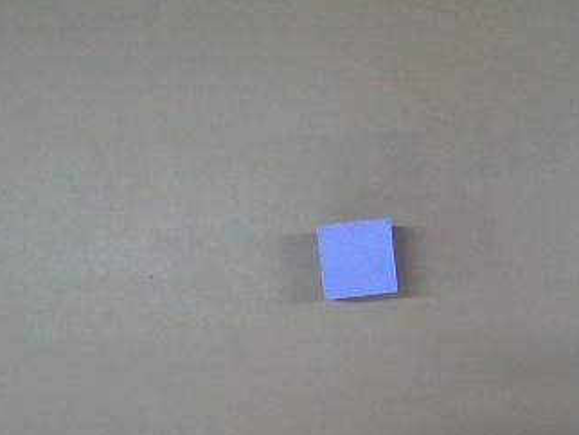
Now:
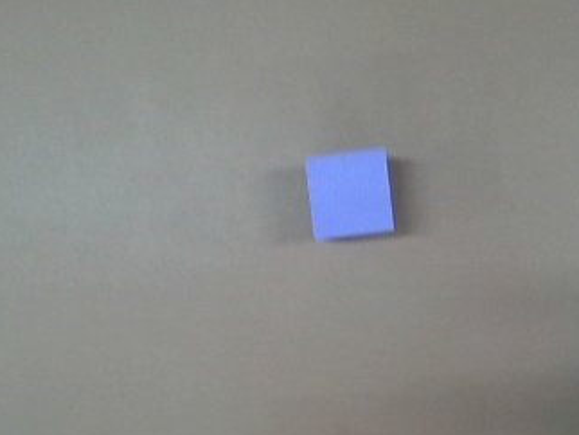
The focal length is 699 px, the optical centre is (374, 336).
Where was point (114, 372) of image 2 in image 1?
[132, 422]
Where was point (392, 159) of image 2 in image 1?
[397, 227]
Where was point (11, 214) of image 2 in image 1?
[43, 273]
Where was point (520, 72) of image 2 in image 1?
[513, 150]
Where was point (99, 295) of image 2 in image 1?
[122, 349]
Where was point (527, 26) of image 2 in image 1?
[519, 109]
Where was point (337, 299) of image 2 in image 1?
[344, 355]
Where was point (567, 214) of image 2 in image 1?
[557, 278]
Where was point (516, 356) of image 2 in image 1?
[512, 410]
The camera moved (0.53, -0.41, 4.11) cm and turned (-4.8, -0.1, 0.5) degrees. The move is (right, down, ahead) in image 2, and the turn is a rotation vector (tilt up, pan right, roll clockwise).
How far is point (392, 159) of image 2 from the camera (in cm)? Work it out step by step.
In image 1: (397, 227)
Lens distortion: small
With the camera's turn undone = (397, 227) rotated by (4.8, 0.1, -0.5) degrees = (397, 166)
Disparity in y = 166 - 159 = 7 px, too small to triangulate
Depth by eye ≈ 57.0 cm
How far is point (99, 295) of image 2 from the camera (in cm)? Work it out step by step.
In image 1: (122, 349)
Lens distortion: small
With the camera's turn undone = (122, 349) rotated by (4.8, 0.1, -0.5) degrees = (123, 293)
Disparity in x = 123 - 99 = 24 px
Pixels from centre = 123 - 374 = -251 px
Depth = (focal length · move right - pixels from centre · move ahead) / disparity = (699 · 0.53 - (-251) · 4.11) / 24 = (370.47 - (-1031.61)) / 24 = 1402.08 / 24 = 58.4 cm
